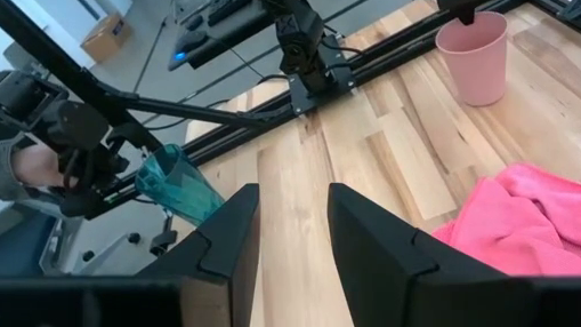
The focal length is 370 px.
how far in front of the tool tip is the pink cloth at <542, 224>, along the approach Around 20.8 cm to go.
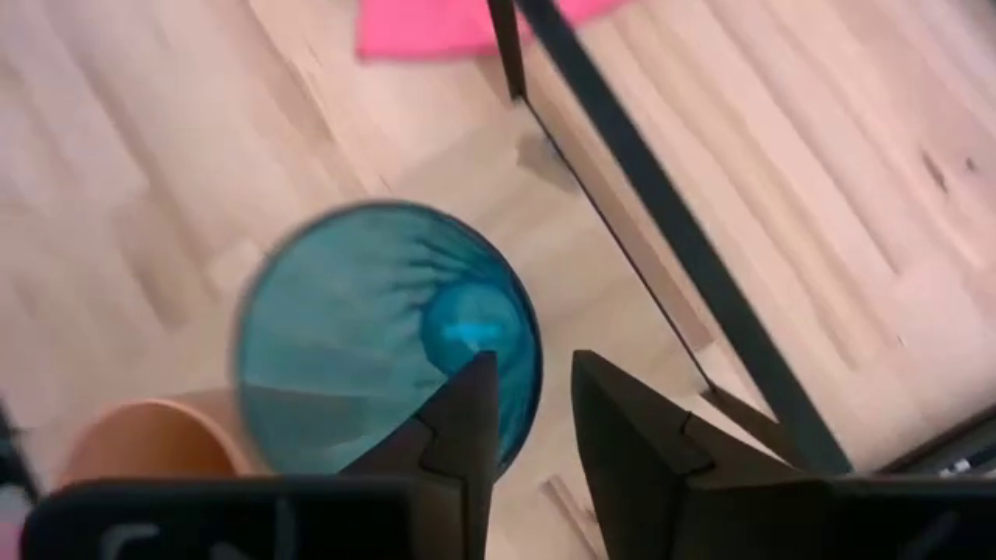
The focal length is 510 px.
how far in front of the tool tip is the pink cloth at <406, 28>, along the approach Around 29.2 cm to go.
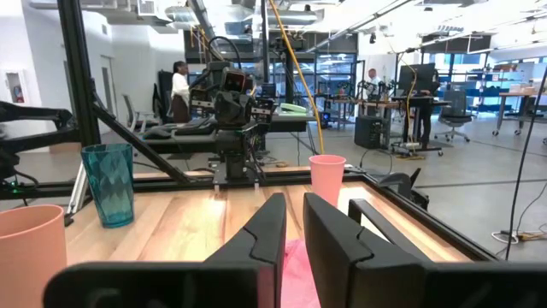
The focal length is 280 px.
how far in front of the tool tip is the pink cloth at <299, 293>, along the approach Around 17.9 cm to go.
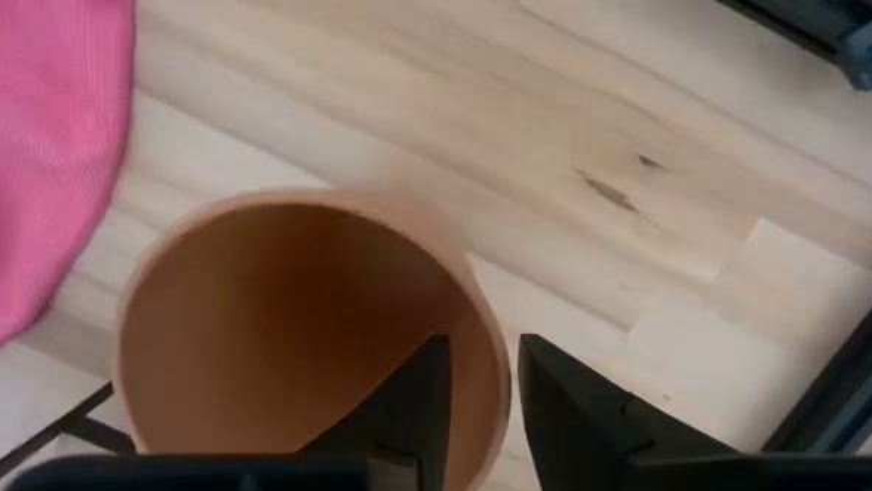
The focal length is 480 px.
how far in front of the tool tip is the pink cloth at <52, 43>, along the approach Around 11.5 cm to go.
